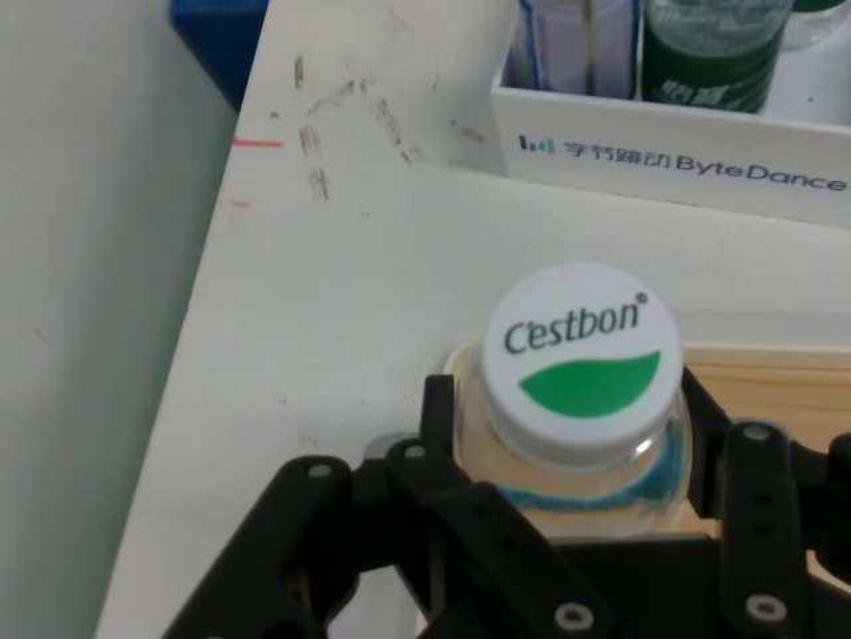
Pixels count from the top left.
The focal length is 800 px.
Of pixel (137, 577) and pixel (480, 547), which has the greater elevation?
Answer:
pixel (480, 547)
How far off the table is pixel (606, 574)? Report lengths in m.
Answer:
0.269m
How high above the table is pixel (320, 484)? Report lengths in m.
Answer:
0.259m
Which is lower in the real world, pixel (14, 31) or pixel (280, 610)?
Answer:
pixel (14, 31)
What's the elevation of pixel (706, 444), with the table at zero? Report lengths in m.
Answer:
0.224m
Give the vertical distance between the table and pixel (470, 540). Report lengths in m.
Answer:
0.278m
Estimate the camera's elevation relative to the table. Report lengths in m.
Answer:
0.387m
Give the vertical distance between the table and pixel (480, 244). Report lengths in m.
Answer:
0.000m
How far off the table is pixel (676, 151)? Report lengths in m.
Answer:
0.047m
